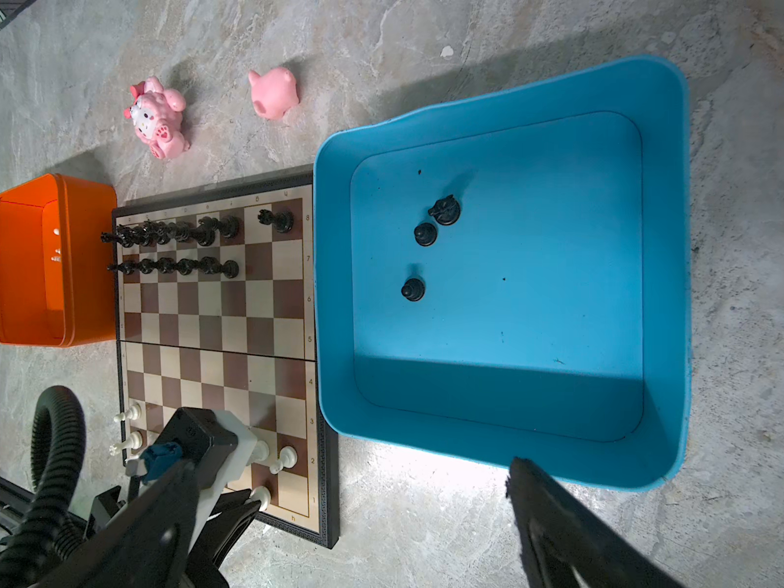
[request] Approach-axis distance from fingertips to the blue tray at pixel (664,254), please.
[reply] The gripper's remaining advance to be level with the blue tray at pixel (664,254) is 8.6 centimeters.
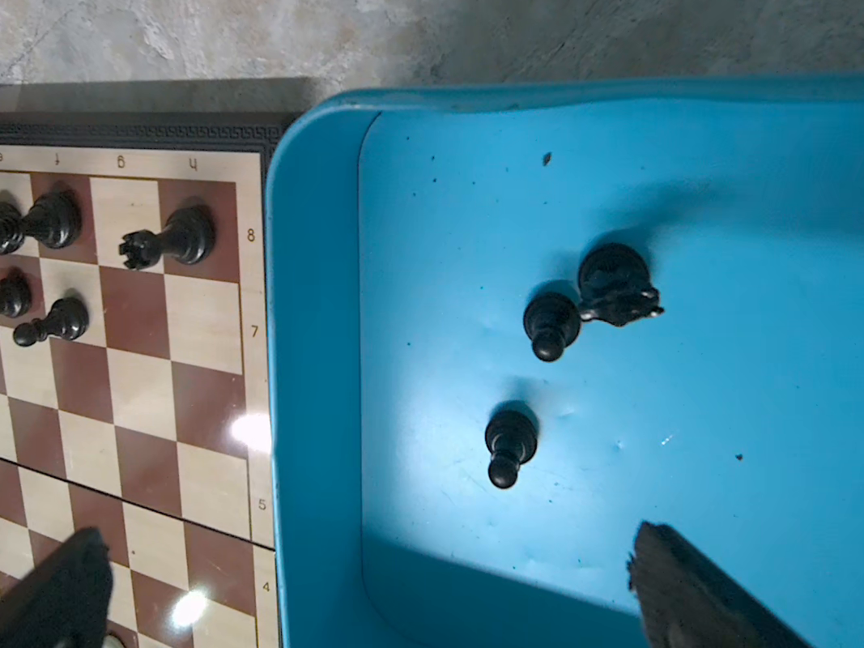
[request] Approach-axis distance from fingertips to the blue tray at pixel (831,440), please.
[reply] The gripper's remaining advance to be level with the blue tray at pixel (831,440) is 4.1 centimeters.
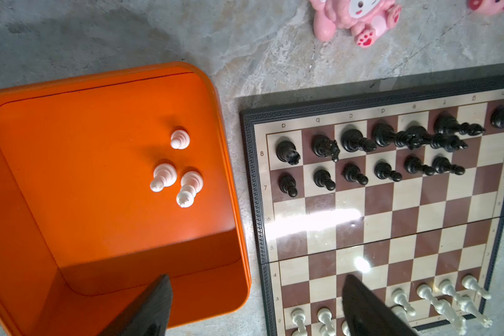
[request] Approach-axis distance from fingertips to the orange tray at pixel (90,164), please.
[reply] The gripper's remaining advance to be level with the orange tray at pixel (90,164) is 10.5 centimeters.
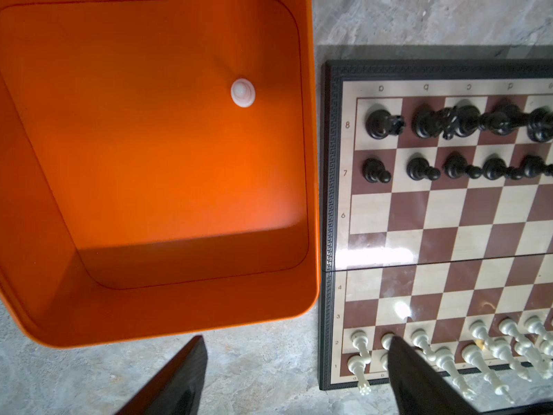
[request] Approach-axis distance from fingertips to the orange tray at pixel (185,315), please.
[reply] The gripper's remaining advance to be level with the orange tray at pixel (185,315) is 5.4 centimeters.
